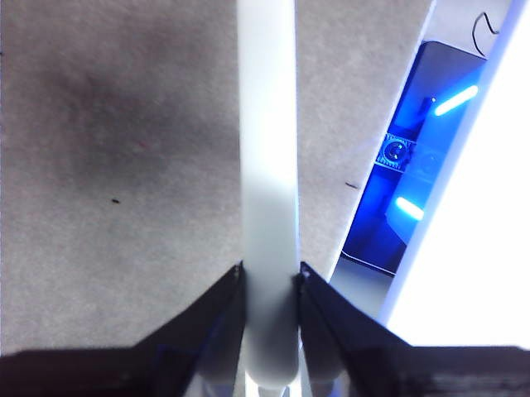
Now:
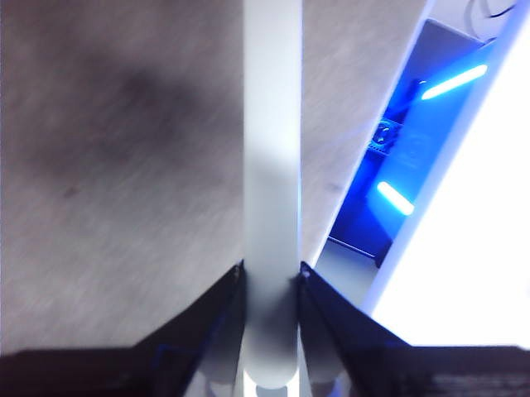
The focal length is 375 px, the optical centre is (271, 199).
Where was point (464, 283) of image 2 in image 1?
[483, 272]
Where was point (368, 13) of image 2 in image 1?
[373, 27]
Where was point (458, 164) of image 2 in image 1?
[467, 157]
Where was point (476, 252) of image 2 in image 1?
[492, 242]
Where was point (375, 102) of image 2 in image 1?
[385, 105]
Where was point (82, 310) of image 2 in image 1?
[122, 310]
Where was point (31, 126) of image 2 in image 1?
[79, 141]
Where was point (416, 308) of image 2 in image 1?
[439, 299]
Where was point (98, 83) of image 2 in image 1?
[137, 101]
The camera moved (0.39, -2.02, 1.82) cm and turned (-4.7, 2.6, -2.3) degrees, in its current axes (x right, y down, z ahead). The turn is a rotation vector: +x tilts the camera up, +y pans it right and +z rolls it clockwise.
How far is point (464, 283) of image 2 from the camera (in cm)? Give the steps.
Same point in image 1: (483, 272)
Lens distortion: small
Without the rotation = (483, 272) rotated by (4.7, -2.6, 2.3) degrees = (456, 247)
Parallax in y = 247 - 283 = -36 px
Pixels from centre = 247 - 199 = 48 px
Depth = (focal length * move down - pixels from centre * move ahead) / parallax = (375 * (-2.02) - 48 * 1.82) / (-36) = (-757.5 - 87.36) / (-36) = -844.86 / (-36) = 23.5 cm
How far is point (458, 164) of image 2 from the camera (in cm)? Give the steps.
Same point in image 1: (467, 157)
Lens distortion: small
Without the rotation = (467, 157) rotated by (4.7, -2.6, 2.3) degrees = (450, 134)
Parallax in y = 134 - 164 = -30 px
Pixels from centre = 134 - 199 = -65 px
Depth = (focal length * move down - pixels from centre * move ahead) / parallax = (375 * (-2.02) - (-65) * 1.82) / (-30) = (-757.5 - (-118.3)) / (-30) = -639.2 / (-30) = 21.3 cm
